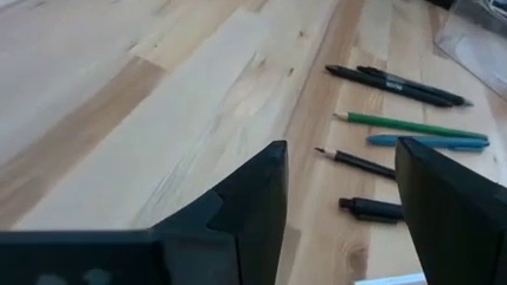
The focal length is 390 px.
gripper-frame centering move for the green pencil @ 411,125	right by 8.9 centimetres, down by 9.9 centimetres
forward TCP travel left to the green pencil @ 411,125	22.9 centimetres
